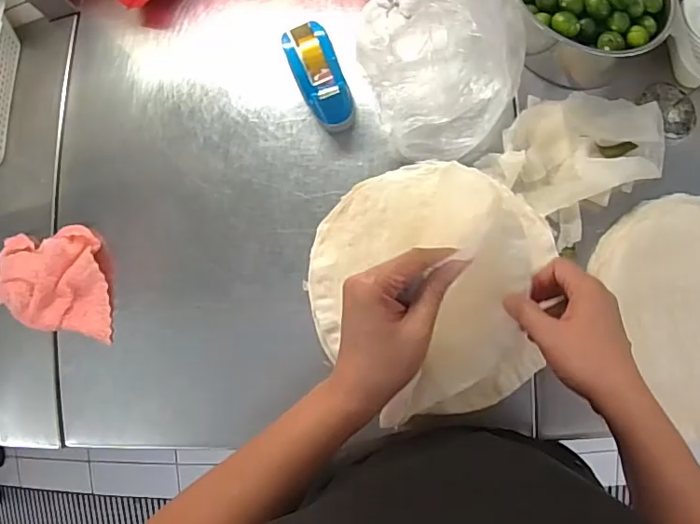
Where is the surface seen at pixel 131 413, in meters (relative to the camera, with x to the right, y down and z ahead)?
(-0.249, 0.164, 0.601)

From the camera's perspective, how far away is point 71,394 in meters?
0.624

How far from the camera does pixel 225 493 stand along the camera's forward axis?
363mm

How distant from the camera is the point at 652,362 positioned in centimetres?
52.0

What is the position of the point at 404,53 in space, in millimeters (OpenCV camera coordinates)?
(53, -217, 564)

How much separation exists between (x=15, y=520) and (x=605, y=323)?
1.974m

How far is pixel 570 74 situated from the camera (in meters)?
0.580

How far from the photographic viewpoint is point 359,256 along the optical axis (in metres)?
0.588

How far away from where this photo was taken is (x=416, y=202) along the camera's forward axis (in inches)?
22.96

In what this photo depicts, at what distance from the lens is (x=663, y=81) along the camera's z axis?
0.584 metres

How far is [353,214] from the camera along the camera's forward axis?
1.926 feet

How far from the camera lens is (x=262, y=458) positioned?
0.374m

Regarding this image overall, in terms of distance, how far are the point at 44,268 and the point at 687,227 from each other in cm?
71.0

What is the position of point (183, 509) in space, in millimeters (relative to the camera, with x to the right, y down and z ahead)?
(-119, 169, 363)
